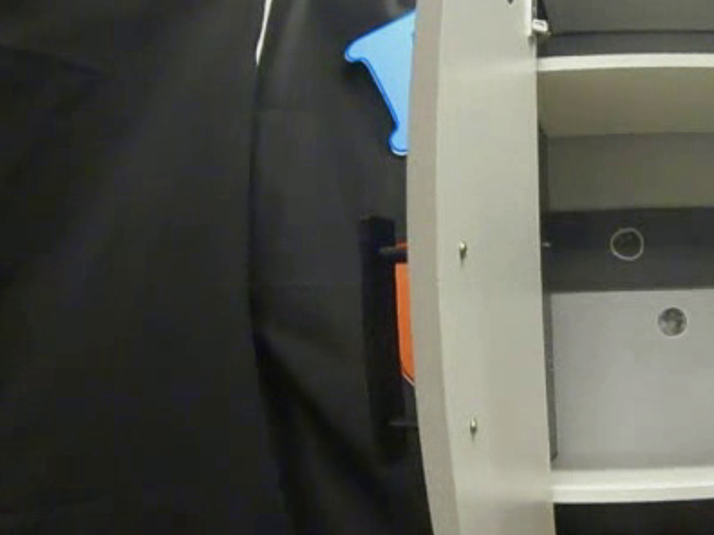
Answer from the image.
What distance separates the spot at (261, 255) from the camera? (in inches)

Approximately 43.2 inches

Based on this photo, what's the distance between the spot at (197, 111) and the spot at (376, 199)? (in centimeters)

Approximately 38.7 centimeters

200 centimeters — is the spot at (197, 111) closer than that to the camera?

Yes

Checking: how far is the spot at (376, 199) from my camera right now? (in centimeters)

Approximately 105.1 centimeters

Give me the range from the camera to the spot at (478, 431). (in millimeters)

Approximately 283 millimeters

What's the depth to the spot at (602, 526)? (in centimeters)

Approximately 63.3 centimeters

